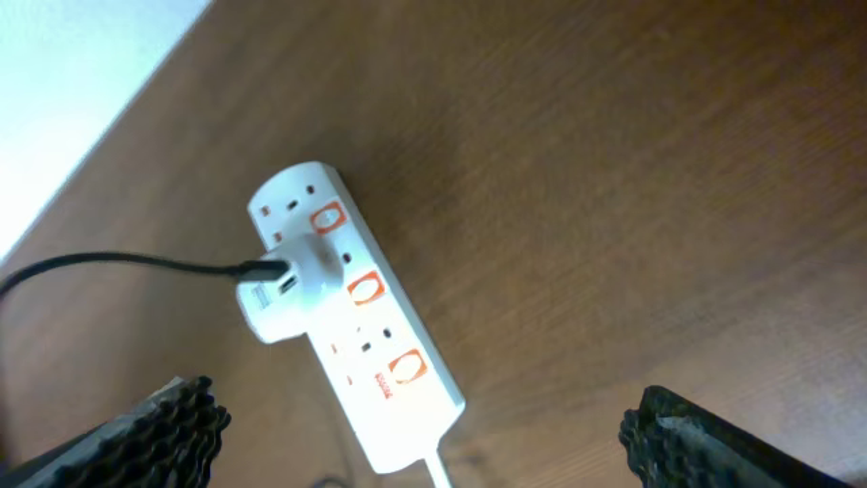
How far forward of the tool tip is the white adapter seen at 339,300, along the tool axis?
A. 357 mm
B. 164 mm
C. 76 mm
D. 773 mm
B. 164 mm
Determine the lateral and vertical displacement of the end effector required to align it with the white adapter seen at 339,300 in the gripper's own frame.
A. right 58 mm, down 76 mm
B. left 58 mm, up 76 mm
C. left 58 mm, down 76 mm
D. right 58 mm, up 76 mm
C. left 58 mm, down 76 mm
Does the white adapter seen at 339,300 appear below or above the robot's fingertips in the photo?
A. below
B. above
B. above
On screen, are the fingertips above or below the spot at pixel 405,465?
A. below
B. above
B. above
